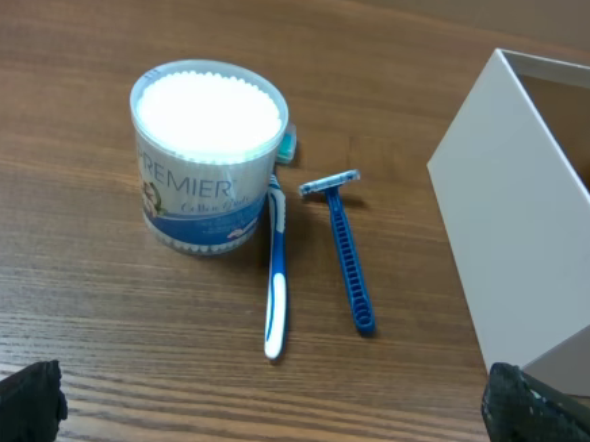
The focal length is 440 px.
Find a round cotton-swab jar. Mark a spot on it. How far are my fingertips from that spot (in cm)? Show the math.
Where the fingertips would meet: pixel (272, 384), depth ≈ 9.5 cm
Round cotton-swab jar: pixel (207, 107), depth ≈ 22.2 cm
Forward = object depth - fingertip depth = 22.2 - 9.5 = 12.7 cm
Right of the fingertips ≈ -3.4 cm
Down from the fingertips ≈ -9.5 cm
Distance = √(forward² + right² + down²) = √(12.7² + (-3.4)² + (-9.5)²) = 16.2 cm
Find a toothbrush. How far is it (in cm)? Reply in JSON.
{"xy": [276, 308], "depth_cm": 23.3}
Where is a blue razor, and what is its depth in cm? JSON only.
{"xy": [326, 185], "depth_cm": 29.7}
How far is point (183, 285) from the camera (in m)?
0.24
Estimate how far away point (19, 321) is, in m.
0.21
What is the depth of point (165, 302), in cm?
23.6
